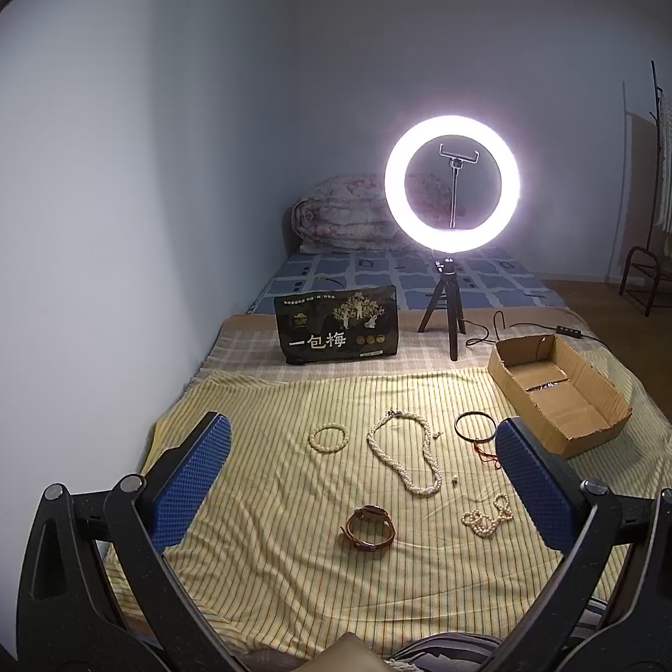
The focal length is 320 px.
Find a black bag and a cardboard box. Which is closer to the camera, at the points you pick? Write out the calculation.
Black bag: pixel (346, 323), depth ≈ 62.0 cm
Cardboard box: pixel (569, 405), depth ≈ 47.3 cm
Comparison: 47.3 < 62.0
Closer: cardboard box
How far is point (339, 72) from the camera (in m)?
1.335
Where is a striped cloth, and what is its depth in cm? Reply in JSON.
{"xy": [262, 561], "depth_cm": 29.0}
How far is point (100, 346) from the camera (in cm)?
34.6
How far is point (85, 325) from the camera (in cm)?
31.3
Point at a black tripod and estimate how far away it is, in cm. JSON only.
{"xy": [446, 288], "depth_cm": 62.7}
